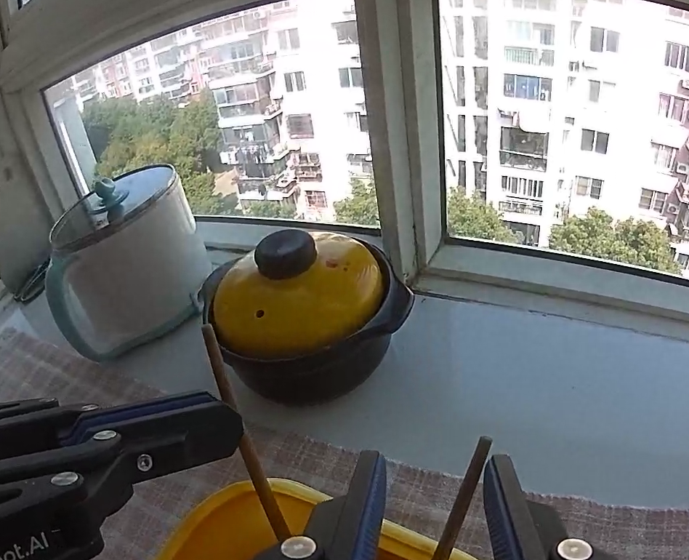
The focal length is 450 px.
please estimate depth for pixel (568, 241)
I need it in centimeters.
Around 42.2 cm.

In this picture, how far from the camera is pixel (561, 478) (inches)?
Around 10.7 in.

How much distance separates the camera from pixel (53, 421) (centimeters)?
Around 12.2 cm.

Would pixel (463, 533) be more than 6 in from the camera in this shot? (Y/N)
Y.

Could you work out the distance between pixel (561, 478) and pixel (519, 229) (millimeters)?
Around 264 mm.

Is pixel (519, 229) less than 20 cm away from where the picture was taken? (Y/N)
N.

